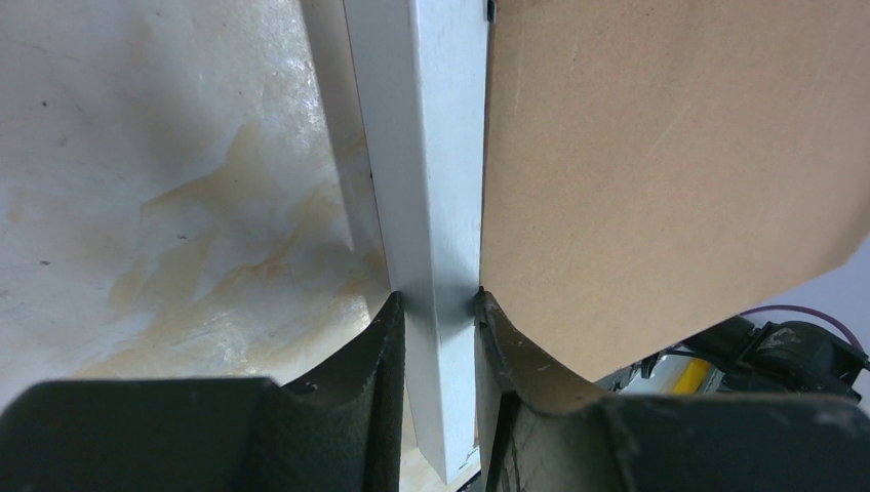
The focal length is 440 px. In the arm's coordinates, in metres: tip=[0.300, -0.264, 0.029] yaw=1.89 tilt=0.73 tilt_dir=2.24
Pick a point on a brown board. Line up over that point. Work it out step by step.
Brown board: pixel (678, 189)
Going straight down, the gripper lands at: (442, 303)
Gap right in the picture: about 0.153 m
Gap up in the picture: about -0.008 m (as if seen from straight overhead; perspective puts the point's pixel above the landing spot)
Picture right, in the arm's axes = (cos(yaw), sin(yaw)) = (cos(1.89), sin(1.89)) = (-0.314, 0.949)
Picture up, in the arm's axes = (-sin(yaw), cos(yaw)) = (-0.949, -0.314)
Move = gap right * picture right + gap up * picture up = 0.153 * (-0.314, 0.949) + (-0.008) * (-0.949, -0.314) = (-0.040, 0.148) m
Goal = tip + move = (0.300, -0.264) + (-0.040, 0.148) = (0.260, -0.116) m
Length of the move = sqrt((-0.040)^2 + 0.148^2) = 0.153 m
Lined up already (within 0.02 m)? 0.153 >= 0.02, so no
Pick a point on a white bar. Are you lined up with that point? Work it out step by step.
White bar: pixel (418, 38)
Going straight down, the gripper lands at: (442, 303)
Gap right in the picture: about -0.014 m
Gap up in the picture: about 0.086 m
Picture right, in the arm's axes = (cos(yaw), sin(yaw)) = (cos(1.89), sin(1.89)) = (-0.314, 0.949)
Picture up, in the arm's axes = (-sin(yaw), cos(yaw)) = (-0.949, -0.314)
Move = gap right * picture right + gap up * picture up = -0.014 * (-0.314, 0.949) + 0.086 * (-0.949, -0.314) = (-0.077, -0.040) m
Goal = tip + move = (0.300, -0.264) + (-0.077, -0.040) = (0.223, -0.304) m
Length of the move = sqrt((-0.077)^2 + (-0.040)^2) = 0.087 m
Lined up (within 0.02 m)? 0.087 >= 0.02, so no
